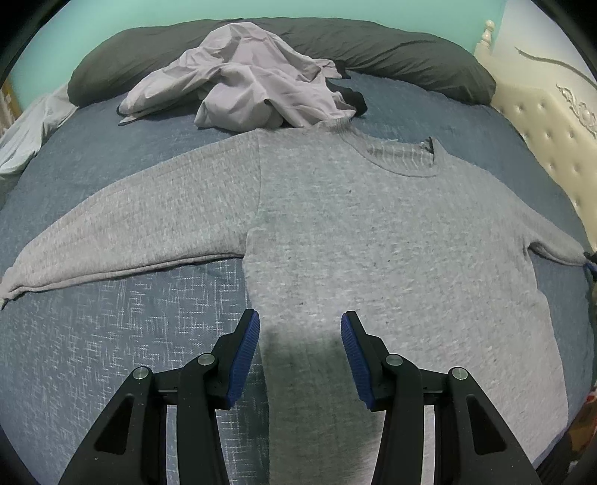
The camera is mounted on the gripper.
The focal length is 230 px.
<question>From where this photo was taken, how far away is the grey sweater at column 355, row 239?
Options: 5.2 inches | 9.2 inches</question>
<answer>9.2 inches</answer>
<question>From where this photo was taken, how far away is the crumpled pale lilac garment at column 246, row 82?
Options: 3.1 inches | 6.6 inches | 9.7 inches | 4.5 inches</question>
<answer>9.7 inches</answer>
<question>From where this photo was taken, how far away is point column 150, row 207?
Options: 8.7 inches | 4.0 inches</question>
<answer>8.7 inches</answer>
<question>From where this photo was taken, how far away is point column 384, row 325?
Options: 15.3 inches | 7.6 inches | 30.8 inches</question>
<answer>7.6 inches</answer>
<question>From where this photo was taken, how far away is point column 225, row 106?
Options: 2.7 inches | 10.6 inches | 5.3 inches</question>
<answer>10.6 inches</answer>
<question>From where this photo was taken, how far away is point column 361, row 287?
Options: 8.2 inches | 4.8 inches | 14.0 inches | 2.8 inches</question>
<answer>8.2 inches</answer>
